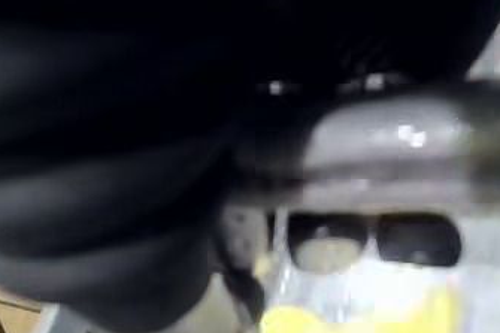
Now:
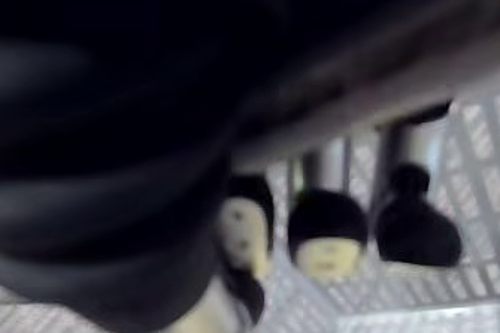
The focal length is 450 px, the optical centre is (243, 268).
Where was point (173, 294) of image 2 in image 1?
on the gripper
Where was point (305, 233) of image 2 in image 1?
on the gripper
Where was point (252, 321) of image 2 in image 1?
on the gripper
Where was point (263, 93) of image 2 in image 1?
on the gripper
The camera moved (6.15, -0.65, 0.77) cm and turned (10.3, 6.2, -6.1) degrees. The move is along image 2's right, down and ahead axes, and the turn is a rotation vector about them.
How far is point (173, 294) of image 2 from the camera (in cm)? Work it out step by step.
Match in image 1: it moves with the camera, so can't triangulate
Estimated depth ≈ 7.1 cm
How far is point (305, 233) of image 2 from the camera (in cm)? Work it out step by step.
Match in image 1: it moves with the camera, so can't triangulate
Estimated depth ≈ 10.8 cm
